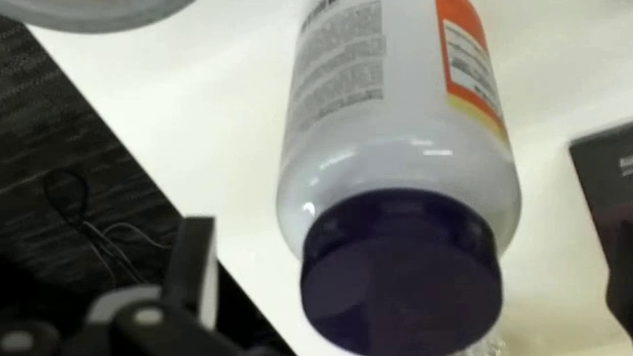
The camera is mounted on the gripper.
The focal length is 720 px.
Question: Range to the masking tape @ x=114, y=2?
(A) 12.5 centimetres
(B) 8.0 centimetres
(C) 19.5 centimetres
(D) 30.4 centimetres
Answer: C

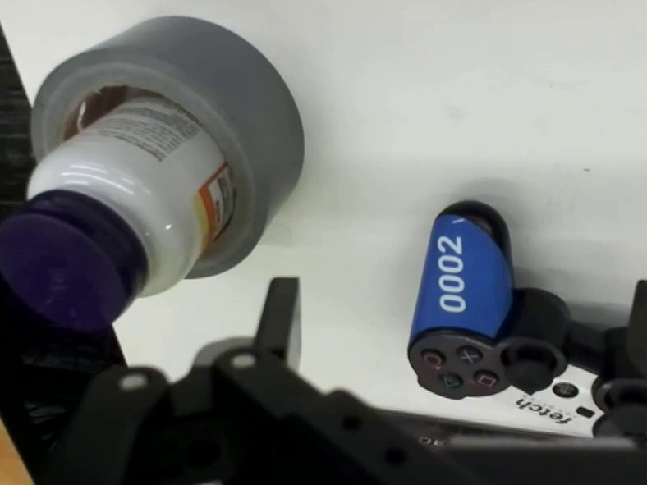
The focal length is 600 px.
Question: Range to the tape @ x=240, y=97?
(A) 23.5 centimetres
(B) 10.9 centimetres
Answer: A

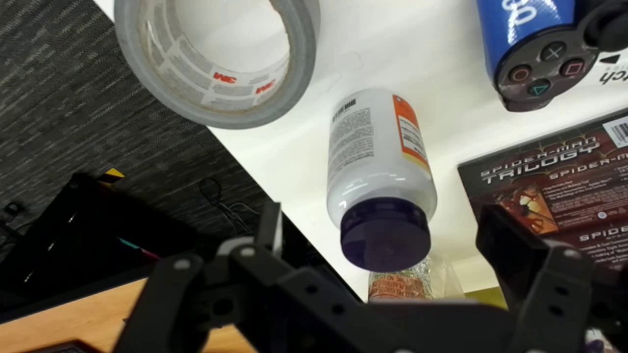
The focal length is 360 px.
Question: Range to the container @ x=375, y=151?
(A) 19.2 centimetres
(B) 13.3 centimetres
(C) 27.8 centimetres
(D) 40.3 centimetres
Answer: A

